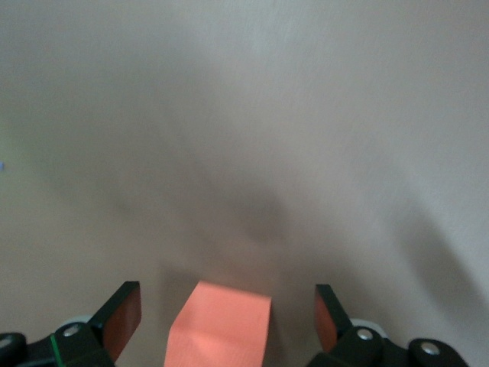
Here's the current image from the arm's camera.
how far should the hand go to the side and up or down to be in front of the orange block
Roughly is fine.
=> The in-plane displacement between the gripper axis and the orange block amounts to 6 mm left and 29 mm down.
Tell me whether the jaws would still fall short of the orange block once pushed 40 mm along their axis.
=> no
